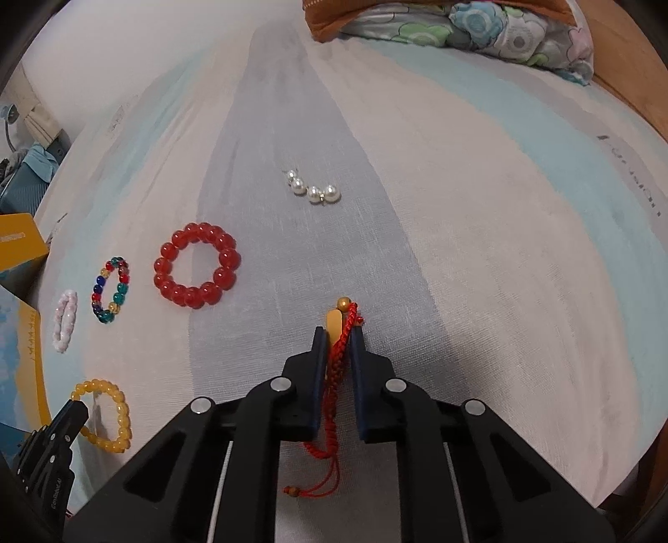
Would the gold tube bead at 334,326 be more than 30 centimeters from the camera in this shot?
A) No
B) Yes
A)
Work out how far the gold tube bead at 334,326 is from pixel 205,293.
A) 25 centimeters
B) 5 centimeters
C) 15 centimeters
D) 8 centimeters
D)
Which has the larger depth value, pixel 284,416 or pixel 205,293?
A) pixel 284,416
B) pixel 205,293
B)
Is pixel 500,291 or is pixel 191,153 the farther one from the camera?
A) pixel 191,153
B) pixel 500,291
A)
